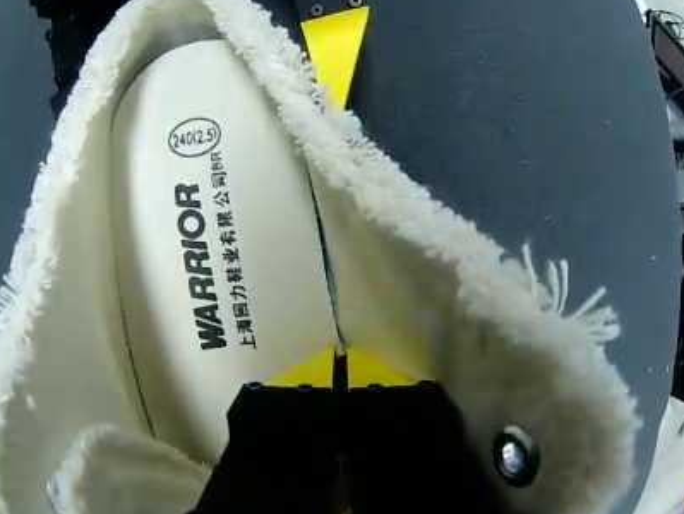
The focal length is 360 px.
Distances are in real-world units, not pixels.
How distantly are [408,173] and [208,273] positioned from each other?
0.243 feet

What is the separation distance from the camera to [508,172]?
122mm

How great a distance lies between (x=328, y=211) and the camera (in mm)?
93

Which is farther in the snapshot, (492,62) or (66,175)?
(492,62)

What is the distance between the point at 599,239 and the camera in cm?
12.6

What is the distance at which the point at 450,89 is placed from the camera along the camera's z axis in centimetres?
11.9

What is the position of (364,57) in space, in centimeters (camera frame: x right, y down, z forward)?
(0.8, -7.2, 11.8)

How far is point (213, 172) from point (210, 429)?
3.14 inches

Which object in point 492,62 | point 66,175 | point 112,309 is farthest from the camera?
point 492,62

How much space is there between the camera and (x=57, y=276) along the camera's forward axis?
6.7 cm

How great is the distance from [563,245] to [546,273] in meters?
0.013

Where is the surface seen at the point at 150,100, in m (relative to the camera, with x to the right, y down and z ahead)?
(-0.056, -0.044, 0.088)

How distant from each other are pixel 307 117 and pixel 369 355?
6.7 centimetres

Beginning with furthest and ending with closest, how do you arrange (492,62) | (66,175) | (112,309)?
(492,62) → (112,309) → (66,175)

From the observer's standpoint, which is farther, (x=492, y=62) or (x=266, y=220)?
(x=492, y=62)

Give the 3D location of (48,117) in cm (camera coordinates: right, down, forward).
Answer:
(-13.7, -6.0, 11.7)

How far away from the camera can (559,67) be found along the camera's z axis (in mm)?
118

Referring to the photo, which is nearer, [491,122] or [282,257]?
[282,257]

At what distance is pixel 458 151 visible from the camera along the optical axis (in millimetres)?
121

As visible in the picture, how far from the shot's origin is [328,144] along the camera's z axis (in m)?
0.076

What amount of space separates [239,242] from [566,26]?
165 millimetres

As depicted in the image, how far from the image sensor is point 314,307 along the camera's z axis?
0.329 ft

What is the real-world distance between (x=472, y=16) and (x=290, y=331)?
0.446 ft
